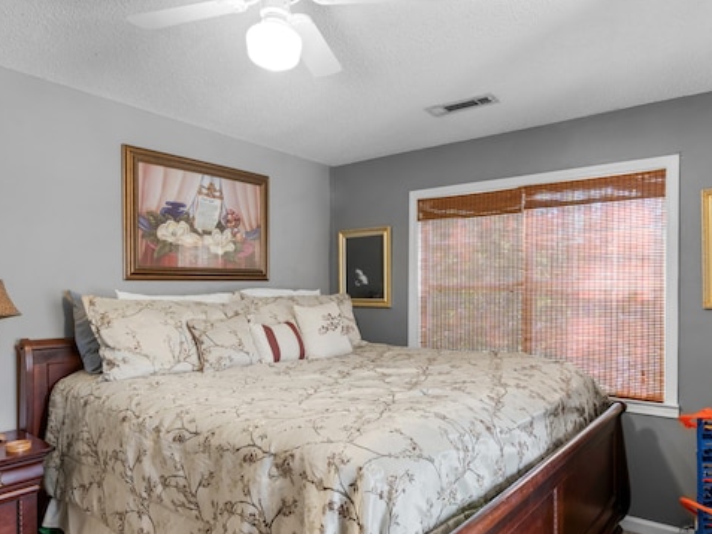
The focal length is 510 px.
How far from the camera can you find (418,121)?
337cm

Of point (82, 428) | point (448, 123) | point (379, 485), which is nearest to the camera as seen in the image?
point (379, 485)

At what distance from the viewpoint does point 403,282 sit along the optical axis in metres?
4.02

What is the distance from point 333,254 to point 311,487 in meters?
3.24

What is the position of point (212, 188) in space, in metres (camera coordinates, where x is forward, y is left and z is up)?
(3.59, 0.95, 0.52)

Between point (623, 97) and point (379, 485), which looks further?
point (623, 97)

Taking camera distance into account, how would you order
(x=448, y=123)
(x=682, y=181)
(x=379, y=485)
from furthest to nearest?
(x=448, y=123)
(x=682, y=181)
(x=379, y=485)

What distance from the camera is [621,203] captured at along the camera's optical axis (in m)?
3.00

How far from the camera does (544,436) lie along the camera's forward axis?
76.6 inches

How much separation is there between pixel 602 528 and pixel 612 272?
57.7 inches

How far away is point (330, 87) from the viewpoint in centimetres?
288

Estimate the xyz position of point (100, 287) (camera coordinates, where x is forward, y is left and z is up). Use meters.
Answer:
(3.03, 1.43, -0.12)

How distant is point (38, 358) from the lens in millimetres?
2654

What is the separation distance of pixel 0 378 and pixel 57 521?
74 centimetres

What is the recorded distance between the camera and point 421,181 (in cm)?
396

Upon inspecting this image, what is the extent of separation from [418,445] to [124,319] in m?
1.82

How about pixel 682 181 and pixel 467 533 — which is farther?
pixel 682 181

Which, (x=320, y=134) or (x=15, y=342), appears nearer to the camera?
(x=15, y=342)

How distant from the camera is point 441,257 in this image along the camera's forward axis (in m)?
3.83

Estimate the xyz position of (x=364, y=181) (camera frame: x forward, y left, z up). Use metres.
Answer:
(4.30, -0.09, 0.70)

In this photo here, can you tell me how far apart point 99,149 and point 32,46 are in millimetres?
648

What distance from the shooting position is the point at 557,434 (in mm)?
2070

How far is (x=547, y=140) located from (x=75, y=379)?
3.05m
